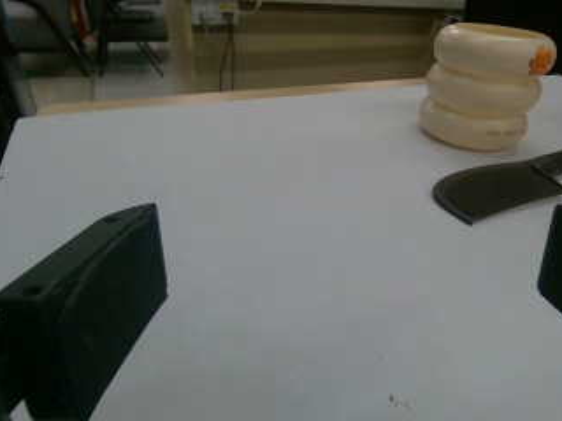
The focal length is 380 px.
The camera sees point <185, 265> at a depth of 204 mm.
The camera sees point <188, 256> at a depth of 210 mm.
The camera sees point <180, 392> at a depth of 145 mm.
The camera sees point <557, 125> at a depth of 417 mm.
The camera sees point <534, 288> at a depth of 194 mm.
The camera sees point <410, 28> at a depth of 1741 mm.
